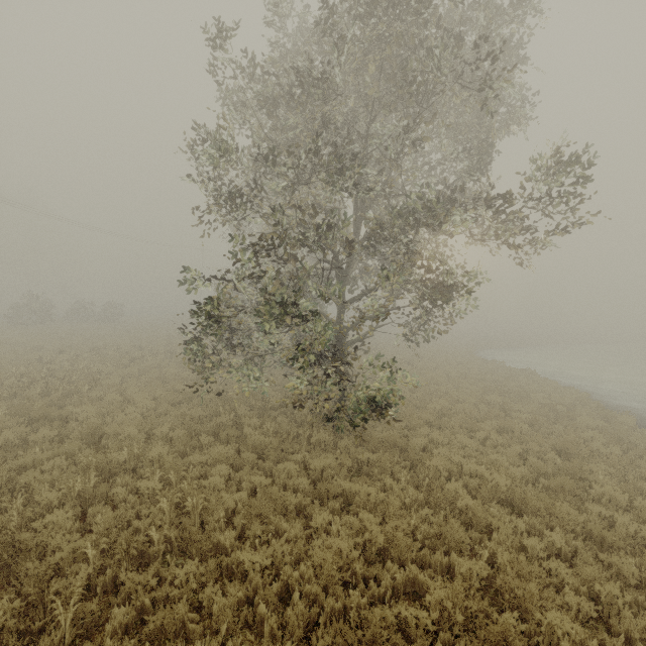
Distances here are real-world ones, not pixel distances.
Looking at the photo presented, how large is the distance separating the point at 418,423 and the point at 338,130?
9.68 metres

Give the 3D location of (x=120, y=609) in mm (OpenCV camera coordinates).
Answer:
(-2815, 3980, 4492)

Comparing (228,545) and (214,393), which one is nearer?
(228,545)

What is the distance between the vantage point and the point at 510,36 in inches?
364

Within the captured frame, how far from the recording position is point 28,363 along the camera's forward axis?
16016mm

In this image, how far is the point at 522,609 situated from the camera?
4.88 metres

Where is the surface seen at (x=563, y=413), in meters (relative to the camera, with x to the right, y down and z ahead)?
(10.25, 3.85, 13.76)

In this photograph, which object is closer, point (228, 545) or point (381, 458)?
point (228, 545)

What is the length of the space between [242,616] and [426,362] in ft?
73.7

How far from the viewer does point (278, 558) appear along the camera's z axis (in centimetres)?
538

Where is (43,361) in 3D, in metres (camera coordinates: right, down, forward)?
(-15.04, 2.09, 17.41)

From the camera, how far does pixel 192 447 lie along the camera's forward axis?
31.1ft

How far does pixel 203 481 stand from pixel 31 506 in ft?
10.7

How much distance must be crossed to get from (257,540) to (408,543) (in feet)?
8.75

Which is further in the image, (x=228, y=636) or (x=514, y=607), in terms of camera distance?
(x=514, y=607)

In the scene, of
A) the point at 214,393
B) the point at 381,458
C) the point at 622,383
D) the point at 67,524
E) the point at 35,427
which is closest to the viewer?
the point at 67,524

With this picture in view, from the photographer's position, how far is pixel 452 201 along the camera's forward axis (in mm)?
8633

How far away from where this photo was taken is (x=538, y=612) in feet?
15.9

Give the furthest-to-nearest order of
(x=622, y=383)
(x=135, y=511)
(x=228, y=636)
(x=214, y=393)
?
(x=622, y=383) > (x=214, y=393) > (x=135, y=511) > (x=228, y=636)

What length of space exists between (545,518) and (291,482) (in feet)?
18.5

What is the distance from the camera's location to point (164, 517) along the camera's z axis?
5.95m

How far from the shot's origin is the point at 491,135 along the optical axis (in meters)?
10.0
